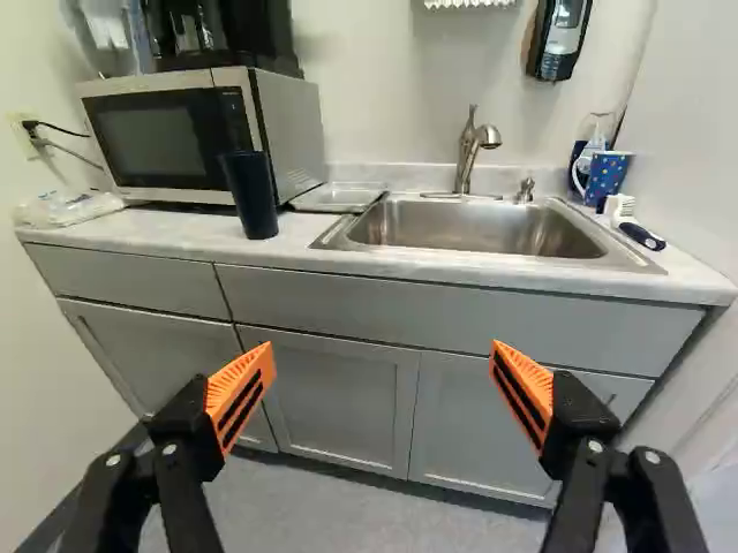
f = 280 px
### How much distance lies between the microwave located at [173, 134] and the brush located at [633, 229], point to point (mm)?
1062 mm.

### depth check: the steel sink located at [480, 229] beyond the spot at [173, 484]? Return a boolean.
True

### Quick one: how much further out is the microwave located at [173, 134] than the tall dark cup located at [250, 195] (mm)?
111 mm.

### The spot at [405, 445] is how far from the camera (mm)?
784 mm.

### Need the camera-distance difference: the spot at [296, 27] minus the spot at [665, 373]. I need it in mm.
334 mm.

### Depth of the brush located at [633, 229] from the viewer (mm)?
564 mm.

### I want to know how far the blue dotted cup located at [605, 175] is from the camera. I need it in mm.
725 mm.

